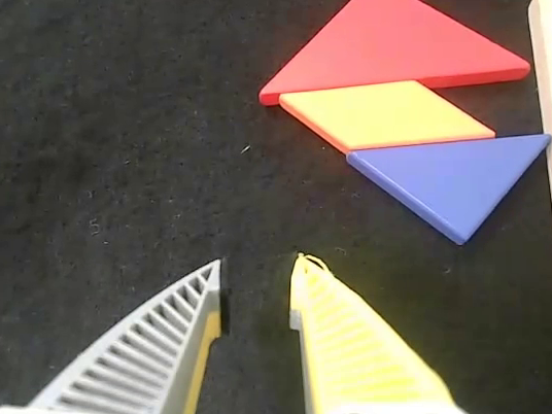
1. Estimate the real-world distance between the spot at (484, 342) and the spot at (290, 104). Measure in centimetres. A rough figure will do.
10 centimetres
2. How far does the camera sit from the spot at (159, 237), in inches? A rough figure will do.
7 inches
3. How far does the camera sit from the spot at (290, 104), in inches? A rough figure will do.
7 inches
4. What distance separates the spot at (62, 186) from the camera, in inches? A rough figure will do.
7 inches
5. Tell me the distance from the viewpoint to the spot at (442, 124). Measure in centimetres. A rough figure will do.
16 centimetres
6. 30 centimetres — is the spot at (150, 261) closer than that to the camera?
yes
